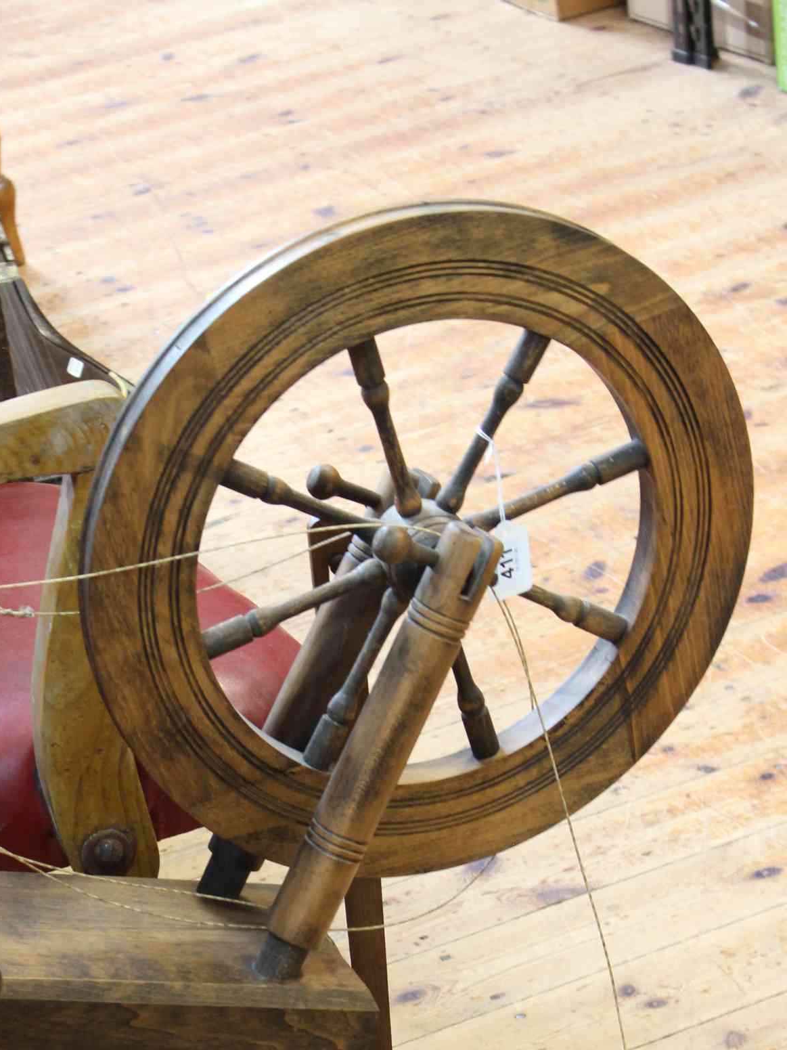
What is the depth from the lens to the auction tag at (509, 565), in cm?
237.2
